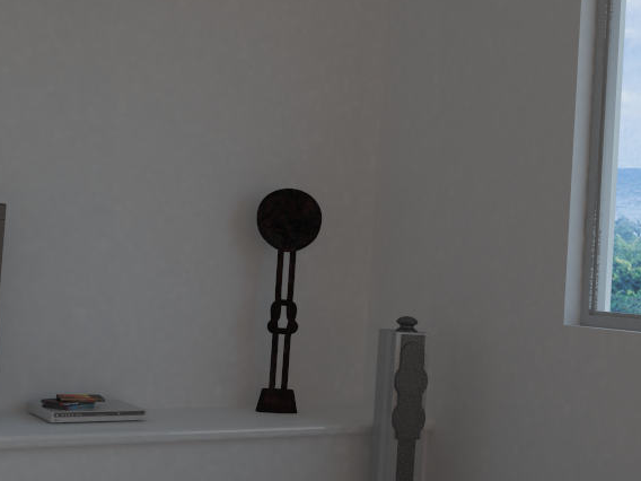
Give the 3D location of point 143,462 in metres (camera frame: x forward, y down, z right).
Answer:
(4.27, 0.94, -0.75)

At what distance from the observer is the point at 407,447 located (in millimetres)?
4600

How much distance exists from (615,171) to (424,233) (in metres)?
1.20

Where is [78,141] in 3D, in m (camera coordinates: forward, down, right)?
(4.73, -0.46, -1.13)

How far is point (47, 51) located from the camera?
4655mm

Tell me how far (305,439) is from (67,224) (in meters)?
1.50

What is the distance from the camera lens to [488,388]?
473 centimetres

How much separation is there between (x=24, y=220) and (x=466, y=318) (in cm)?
213

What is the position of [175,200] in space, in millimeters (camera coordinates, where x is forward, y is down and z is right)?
(4992, -199, -716)

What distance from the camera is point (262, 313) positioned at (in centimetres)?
525

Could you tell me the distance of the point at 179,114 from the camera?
16.4 feet

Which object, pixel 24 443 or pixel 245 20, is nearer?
pixel 24 443

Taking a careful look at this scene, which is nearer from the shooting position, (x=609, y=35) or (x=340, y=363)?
(x=609, y=35)

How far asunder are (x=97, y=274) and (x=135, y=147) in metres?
0.64

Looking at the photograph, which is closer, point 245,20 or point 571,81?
point 571,81

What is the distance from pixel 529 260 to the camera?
4.55 m

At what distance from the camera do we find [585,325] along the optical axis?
14.3ft

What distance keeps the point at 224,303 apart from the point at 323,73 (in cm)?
136

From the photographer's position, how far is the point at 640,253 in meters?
4.17

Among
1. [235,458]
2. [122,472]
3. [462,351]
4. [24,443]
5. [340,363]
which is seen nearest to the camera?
[24,443]

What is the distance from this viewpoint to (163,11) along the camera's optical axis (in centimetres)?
495

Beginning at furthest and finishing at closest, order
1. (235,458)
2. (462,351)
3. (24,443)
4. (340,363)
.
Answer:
(340,363)
(462,351)
(235,458)
(24,443)

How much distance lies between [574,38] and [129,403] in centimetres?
262
